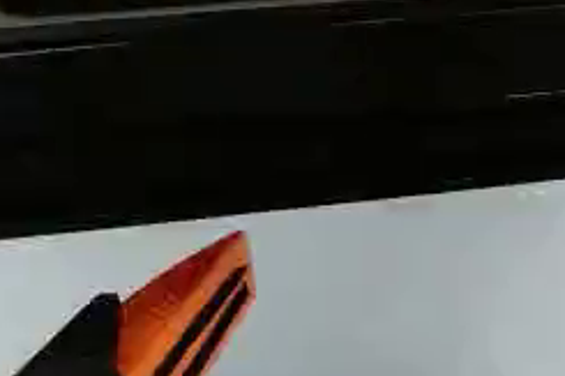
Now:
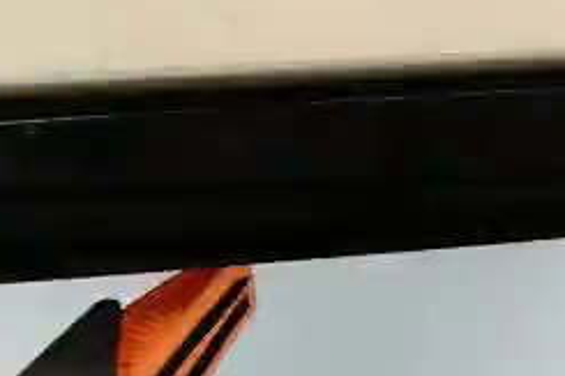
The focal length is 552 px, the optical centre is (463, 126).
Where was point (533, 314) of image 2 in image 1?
[532, 249]
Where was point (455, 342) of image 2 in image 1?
[455, 275]
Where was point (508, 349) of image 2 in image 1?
[507, 282]
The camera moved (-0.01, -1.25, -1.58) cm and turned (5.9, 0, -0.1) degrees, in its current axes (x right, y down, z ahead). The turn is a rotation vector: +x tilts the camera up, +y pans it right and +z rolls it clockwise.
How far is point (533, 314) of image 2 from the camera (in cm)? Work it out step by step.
Match in image 1: (532, 249)
Lens distortion: small
Corrected for the turn = (532, 249) rotated by (-5.9, 0, 0.1) degrees = (534, 310)
Parallax in y = 310 - 314 = -4 px, too small to triangulate
Depth by eye ~ 90.7 cm
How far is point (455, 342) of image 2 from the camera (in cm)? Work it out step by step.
Match in image 1: (455, 275)
Lens distortion: small
Corrected for the turn = (455, 275) rotated by (-5.9, 0, 0.1) degrees = (454, 338)
Parallax in y = 338 - 342 = -4 px, too small to triangulate
Depth by eye ~ 89.3 cm
